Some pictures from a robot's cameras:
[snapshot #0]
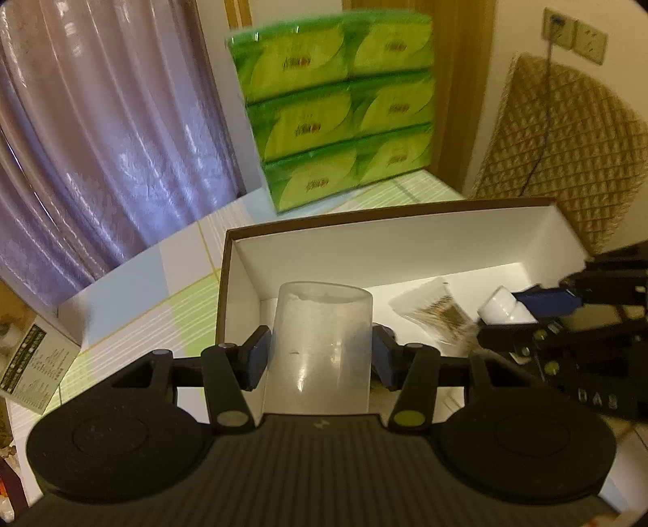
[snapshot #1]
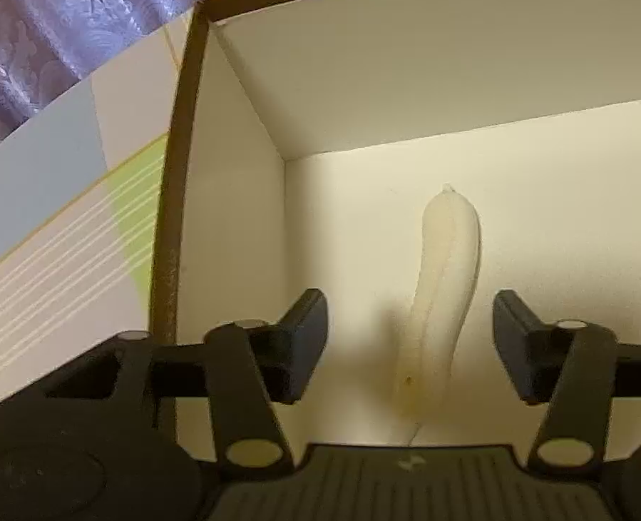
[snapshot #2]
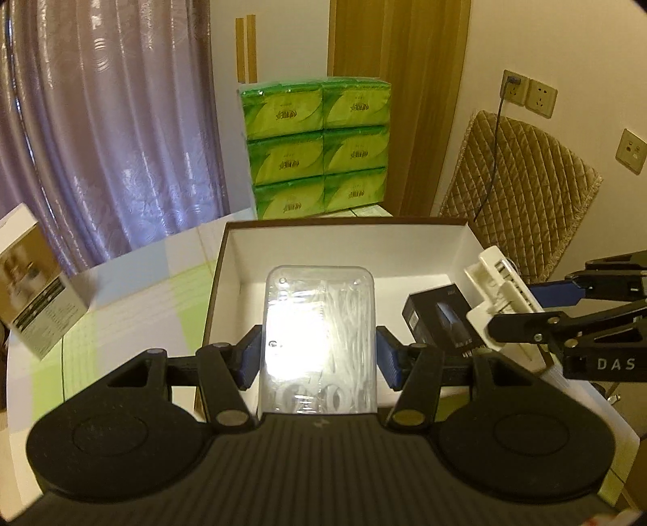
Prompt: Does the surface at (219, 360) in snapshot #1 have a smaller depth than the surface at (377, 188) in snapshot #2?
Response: yes

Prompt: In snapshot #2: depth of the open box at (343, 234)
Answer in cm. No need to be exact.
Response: about 40 cm

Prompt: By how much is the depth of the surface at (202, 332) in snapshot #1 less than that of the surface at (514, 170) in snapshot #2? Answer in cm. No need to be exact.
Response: 53 cm

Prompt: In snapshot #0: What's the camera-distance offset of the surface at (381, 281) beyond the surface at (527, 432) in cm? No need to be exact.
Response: about 29 cm

